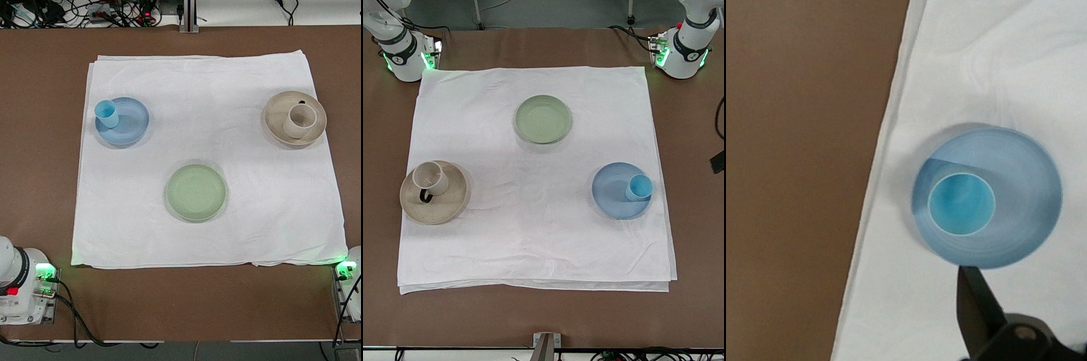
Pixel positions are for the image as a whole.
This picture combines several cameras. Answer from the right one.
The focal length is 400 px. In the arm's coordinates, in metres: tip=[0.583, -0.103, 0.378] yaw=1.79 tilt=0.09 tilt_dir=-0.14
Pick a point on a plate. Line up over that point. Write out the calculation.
Plate: at (1029, 196)
Going straight down, the gripper lands at: (865, 135)
Gap right in the picture ≈ 0.220 m
Gap up in the picture ≈ -0.085 m
Picture right, in the arm's axes = (cos(yaw), sin(yaw)) = (cos(1.79), sin(1.79)) = (-0.217, 0.976)
Picture up, in the arm's axes = (-sin(yaw), cos(yaw)) = (-0.976, -0.217)
Move = gap right × picture right + gap up × picture up = 0.220 × (-0.217, 0.976) + (-0.085) × (-0.976, -0.217) = (0.035, 0.233) m
Target = tip + move = (0.583, -0.103) + (0.035, 0.233) = (0.618, 0.130) m
Length of the move = √(0.035² + 0.233²) = 0.236 m
Already lined up (within 0.02 m)? 0.236 ≥ 0.02, so no
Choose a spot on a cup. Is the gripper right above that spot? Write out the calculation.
Cup: at (961, 200)
Going straight down, the gripper lands at: (865, 135)
Gap right in the picture ≈ 0.129 m
Gap up in the picture ≈ -0.090 m
Picture right, in the arm's axes = (cos(yaw), sin(yaw)) = (cos(1.79), sin(1.79)) = (-0.217, 0.976)
Picture up, in the arm's axes = (-sin(yaw), cos(yaw)) = (-0.976, -0.217)
Move = gap right × picture right + gap up × picture up = 0.129 × (-0.217, 0.976) + (-0.090) × (-0.976, -0.217) = (0.060, 0.145) m
Target = tip + move = (0.583, -0.103) + (0.060, 0.145) = (0.643, 0.042) m
Length of the move = √(0.060² + 0.145²) = 0.157 m
Lined up (within 0.02 m)? 0.157 ≥ 0.02, so no
